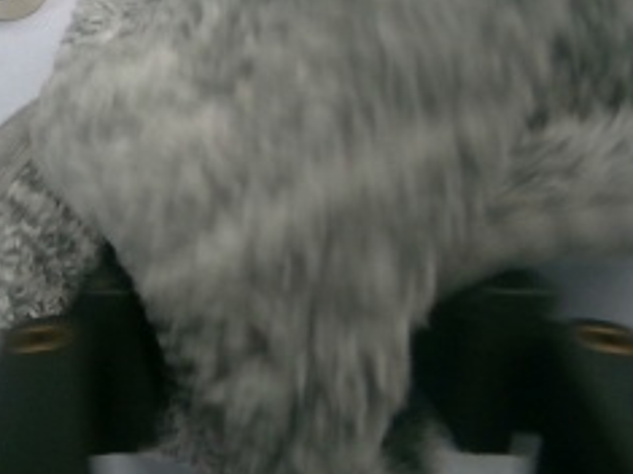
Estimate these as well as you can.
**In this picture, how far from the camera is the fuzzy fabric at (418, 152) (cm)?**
7.3 cm

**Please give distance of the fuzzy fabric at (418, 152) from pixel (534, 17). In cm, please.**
2.2 cm

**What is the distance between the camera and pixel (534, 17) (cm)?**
7.5 cm

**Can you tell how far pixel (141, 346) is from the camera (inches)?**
3.0 in

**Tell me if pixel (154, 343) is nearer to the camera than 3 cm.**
no

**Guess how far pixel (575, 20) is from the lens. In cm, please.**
7.6 cm

